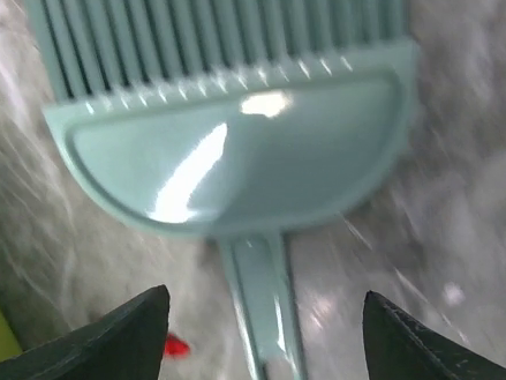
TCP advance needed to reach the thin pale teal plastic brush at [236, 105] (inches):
2.0
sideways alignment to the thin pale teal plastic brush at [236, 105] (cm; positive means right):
-1.0
